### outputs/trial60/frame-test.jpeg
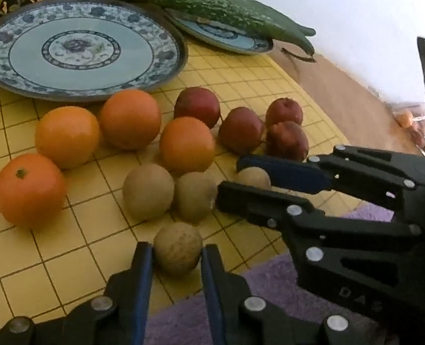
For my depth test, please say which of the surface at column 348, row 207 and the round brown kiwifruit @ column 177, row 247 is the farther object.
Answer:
The surface at column 348, row 207.
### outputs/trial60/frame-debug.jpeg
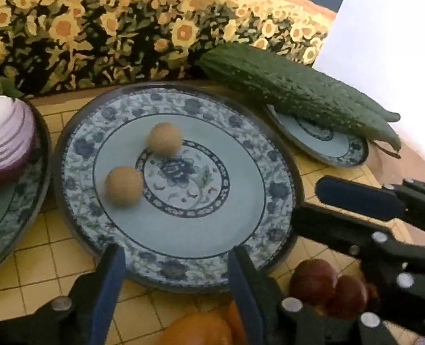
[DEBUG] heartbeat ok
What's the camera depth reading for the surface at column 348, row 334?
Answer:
66 mm.
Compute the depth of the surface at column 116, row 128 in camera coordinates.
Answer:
194 mm.
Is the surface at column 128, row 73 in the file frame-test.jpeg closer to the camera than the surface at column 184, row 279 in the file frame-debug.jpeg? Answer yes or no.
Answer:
No.
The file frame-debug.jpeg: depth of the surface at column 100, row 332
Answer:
69 mm.
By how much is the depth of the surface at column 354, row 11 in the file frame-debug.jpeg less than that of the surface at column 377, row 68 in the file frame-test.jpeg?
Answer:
136 mm.
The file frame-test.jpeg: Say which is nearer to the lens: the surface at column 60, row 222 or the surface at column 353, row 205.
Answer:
The surface at column 60, row 222.
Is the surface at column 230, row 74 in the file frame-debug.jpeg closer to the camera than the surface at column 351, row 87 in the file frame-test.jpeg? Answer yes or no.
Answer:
Yes.
